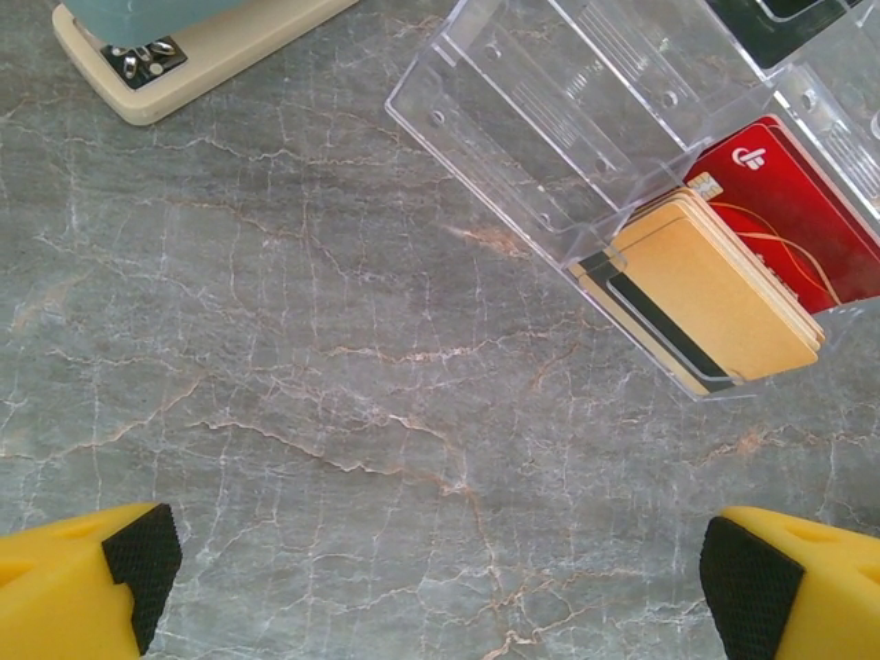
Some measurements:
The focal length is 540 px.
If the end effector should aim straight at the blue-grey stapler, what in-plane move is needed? Left: 0.090 m / up: 0.075 m
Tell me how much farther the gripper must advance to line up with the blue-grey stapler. Roughly 0.126 m
